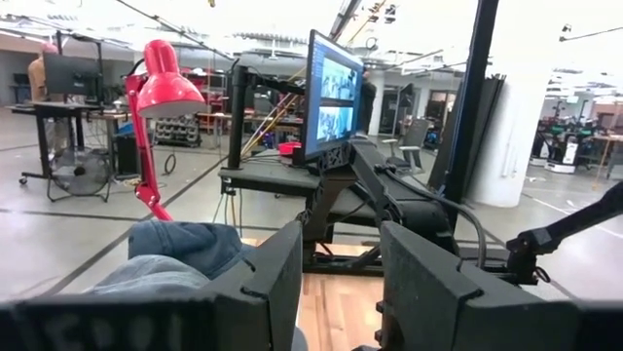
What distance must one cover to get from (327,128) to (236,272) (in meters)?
1.175

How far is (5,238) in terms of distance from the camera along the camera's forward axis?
1980mm

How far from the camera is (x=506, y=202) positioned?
3766mm

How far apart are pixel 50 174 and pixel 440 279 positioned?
363.4 centimetres

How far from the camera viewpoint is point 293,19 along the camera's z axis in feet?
13.957

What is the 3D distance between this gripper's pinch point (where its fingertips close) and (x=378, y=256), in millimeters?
689

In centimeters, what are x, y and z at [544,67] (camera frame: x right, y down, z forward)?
(249.2, -119.9, 337.4)

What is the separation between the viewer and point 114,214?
7.950ft

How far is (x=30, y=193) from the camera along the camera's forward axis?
257.2cm

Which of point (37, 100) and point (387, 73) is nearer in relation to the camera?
point (37, 100)

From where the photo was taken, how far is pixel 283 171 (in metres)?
1.236

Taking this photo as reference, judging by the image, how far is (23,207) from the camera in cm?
236.4

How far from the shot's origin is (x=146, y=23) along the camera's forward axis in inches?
160.90

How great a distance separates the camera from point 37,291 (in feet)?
5.288

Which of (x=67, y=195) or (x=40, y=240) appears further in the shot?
(x=67, y=195)

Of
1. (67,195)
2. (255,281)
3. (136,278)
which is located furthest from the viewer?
(67,195)

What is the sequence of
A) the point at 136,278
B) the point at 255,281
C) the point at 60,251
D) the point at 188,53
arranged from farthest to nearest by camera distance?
the point at 188,53
the point at 60,251
the point at 136,278
the point at 255,281

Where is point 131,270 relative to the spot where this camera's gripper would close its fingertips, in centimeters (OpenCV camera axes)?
(-18.1, 6.7, 18.4)

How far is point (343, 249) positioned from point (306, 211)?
0.437 ft

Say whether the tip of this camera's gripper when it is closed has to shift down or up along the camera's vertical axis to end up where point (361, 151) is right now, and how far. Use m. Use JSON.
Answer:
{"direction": "up", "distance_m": 0.062}

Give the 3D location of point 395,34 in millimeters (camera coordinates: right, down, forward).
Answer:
(1133, -2003, 4369)

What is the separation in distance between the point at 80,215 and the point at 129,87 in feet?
7.514

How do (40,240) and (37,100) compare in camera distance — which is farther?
(37,100)

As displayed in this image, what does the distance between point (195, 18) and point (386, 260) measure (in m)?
5.036

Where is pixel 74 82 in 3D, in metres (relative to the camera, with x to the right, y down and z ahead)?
(-2.242, -0.899, 2.913)

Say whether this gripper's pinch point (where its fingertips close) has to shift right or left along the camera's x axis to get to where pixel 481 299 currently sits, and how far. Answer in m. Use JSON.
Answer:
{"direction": "right", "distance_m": 0.020}

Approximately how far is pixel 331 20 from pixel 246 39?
1.219 metres
